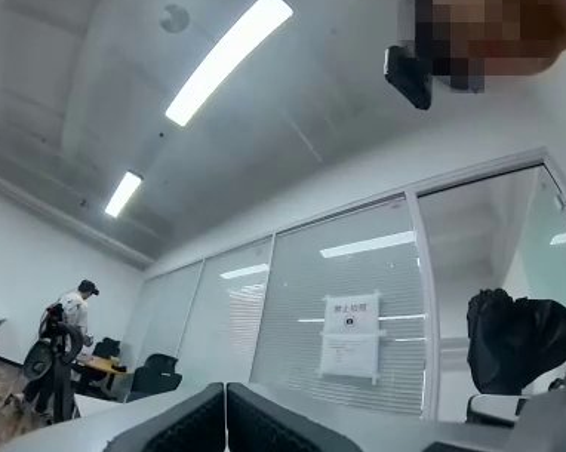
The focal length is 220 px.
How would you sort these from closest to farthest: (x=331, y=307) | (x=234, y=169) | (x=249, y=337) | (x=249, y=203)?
1. (x=331, y=307)
2. (x=249, y=337)
3. (x=249, y=203)
4. (x=234, y=169)

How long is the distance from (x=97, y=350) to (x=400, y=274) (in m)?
4.443

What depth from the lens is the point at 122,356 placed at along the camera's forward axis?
104.76 inches

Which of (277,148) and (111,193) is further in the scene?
(111,193)

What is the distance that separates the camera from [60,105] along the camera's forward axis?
6.742 ft

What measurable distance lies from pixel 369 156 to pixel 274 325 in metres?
1.486

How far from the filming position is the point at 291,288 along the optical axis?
1.559 m

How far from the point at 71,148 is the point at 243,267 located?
3.533m

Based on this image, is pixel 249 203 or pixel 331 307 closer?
pixel 331 307

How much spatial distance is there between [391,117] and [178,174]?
2.737 m

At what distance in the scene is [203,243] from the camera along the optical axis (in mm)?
2752

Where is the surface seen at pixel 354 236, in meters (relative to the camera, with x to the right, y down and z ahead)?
(0.474, 0.060, 1.508)

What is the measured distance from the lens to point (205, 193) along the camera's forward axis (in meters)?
3.391

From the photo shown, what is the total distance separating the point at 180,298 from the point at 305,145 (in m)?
2.319

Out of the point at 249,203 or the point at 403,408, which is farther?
the point at 249,203

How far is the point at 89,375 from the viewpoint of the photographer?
1862mm

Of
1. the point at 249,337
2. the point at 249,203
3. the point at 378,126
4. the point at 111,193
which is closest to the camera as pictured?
the point at 249,337

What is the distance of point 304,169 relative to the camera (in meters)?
2.262

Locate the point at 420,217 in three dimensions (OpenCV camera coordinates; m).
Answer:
(0.803, -0.075, 1.297)

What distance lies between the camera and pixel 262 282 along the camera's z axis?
1757 mm

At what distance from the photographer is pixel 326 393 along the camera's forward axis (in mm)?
1002

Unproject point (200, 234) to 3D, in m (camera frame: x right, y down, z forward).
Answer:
(-1.124, 0.099, 2.957)

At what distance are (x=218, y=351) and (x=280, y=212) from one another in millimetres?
1358
